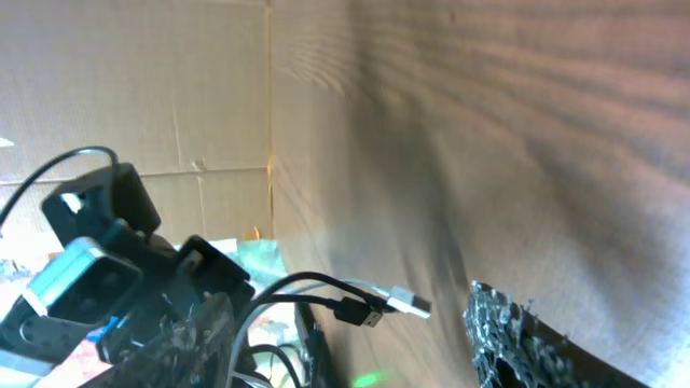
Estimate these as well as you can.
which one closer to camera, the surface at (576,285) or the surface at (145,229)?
surface at (576,285)
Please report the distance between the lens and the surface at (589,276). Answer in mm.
138
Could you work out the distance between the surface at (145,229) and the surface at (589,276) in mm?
301
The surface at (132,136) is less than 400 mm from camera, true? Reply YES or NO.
NO
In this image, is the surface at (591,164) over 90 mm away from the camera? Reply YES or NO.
YES
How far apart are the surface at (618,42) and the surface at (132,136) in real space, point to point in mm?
874
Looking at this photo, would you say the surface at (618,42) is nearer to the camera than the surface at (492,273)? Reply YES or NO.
YES
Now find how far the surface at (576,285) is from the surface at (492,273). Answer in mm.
49
